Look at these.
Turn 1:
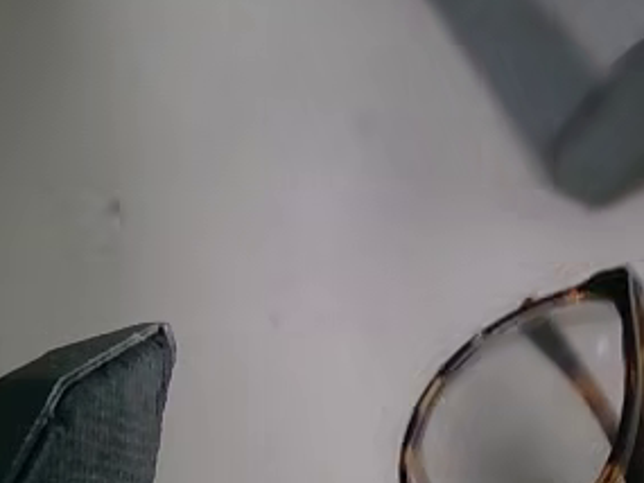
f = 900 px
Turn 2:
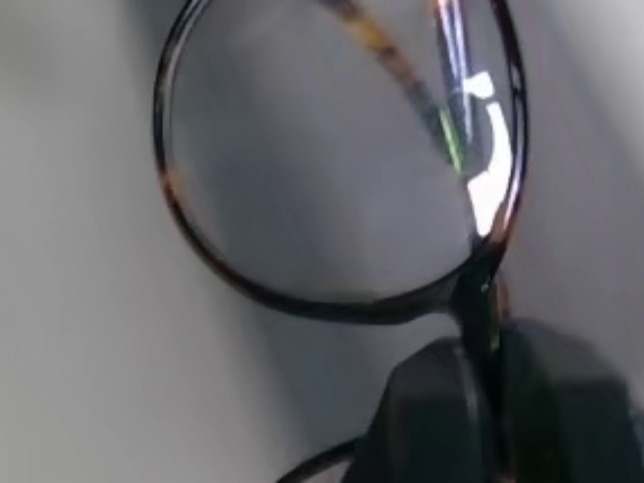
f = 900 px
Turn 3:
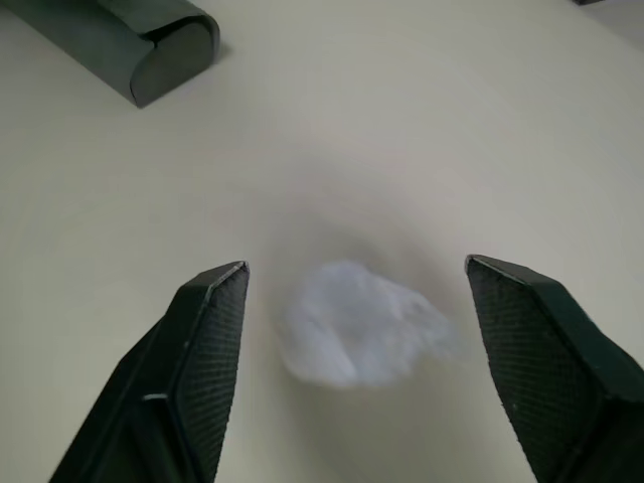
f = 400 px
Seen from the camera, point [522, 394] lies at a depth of 7 cm.
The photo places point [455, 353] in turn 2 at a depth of 9 cm.
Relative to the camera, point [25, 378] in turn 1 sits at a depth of 8 cm.
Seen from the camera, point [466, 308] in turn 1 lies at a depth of 18 cm.
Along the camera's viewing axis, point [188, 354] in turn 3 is 6 cm out.
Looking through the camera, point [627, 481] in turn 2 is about 6 cm away.
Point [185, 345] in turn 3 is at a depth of 6 cm.
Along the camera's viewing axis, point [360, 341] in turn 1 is 18 cm out.
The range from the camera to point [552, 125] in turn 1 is 18 cm.
